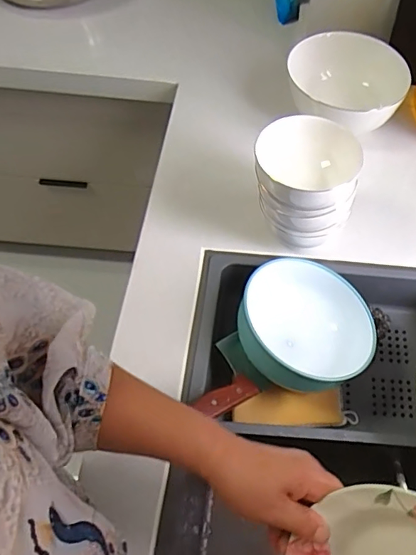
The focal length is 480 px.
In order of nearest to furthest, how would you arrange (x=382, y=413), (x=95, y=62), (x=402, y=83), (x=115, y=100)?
(x=382, y=413)
(x=402, y=83)
(x=115, y=100)
(x=95, y=62)

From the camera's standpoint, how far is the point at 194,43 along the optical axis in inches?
46.55

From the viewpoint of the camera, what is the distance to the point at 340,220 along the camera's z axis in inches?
25.17

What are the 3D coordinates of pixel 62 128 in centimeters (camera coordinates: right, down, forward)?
(-31.4, -33.7, 113.0)

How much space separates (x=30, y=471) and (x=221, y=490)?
0.16 m

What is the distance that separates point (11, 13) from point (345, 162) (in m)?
0.85

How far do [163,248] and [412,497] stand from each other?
493 mm

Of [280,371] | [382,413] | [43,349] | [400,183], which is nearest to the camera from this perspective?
[43,349]

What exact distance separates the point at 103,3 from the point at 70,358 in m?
0.93

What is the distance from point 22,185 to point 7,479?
45.40 inches

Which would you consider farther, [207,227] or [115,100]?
[115,100]

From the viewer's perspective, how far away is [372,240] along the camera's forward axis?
81.2 centimetres

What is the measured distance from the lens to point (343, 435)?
576mm

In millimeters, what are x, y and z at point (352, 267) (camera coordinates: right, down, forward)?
(217, -15, 696)

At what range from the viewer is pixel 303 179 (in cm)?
59.8

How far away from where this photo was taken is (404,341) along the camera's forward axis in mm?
725

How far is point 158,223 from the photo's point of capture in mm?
782

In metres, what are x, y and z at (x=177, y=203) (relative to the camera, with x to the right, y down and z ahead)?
(-0.045, -0.124, 0.810)

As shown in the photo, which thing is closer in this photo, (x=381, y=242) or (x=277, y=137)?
(x=277, y=137)

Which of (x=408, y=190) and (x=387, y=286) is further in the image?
(x=408, y=190)

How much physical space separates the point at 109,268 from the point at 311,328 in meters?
1.16

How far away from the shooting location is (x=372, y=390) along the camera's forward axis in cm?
68.8

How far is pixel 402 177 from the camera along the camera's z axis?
0.86 m
